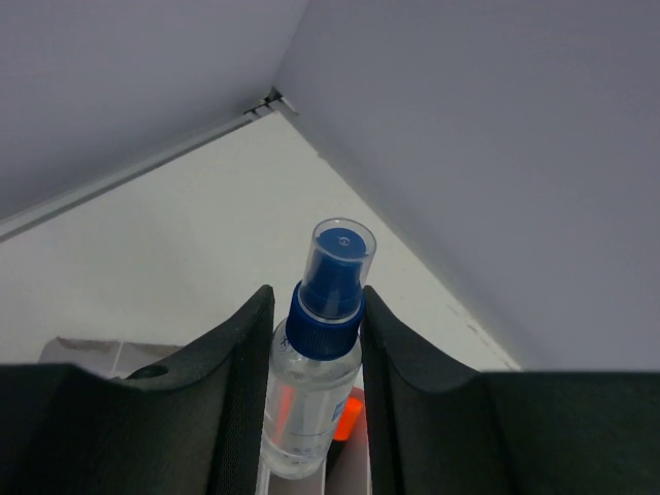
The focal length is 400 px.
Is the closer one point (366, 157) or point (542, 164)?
point (542, 164)

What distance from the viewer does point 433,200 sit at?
1.820 ft

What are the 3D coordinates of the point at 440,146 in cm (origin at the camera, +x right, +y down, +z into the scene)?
(13.1, -13.1, 50.5)

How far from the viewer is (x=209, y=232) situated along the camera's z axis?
444mm

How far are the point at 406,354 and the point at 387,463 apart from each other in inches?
0.92

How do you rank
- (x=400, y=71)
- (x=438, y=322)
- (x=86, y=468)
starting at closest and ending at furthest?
(x=86, y=468) < (x=400, y=71) < (x=438, y=322)

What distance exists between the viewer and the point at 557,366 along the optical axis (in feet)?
1.917

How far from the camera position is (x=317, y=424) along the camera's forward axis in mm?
137

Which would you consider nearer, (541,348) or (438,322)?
(438,322)

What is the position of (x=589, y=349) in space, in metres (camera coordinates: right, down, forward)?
(0.342, 0.133, 0.538)

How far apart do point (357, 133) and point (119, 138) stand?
301 millimetres

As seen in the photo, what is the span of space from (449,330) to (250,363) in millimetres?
480

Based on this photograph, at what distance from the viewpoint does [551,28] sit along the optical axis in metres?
0.376

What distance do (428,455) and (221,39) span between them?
468 millimetres

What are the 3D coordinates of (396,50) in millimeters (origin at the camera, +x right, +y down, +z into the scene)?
(71, -237, 471)

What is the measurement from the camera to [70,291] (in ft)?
1.160

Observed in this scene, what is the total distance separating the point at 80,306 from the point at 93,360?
0.355 feet

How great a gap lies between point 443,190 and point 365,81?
174 millimetres

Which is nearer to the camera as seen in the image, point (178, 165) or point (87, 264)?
point (87, 264)

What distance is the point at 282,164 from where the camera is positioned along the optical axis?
541 millimetres

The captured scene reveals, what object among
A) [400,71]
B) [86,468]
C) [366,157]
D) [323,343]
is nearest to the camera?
[86,468]

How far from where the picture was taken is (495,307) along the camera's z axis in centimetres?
59.1

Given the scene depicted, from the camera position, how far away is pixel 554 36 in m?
0.378
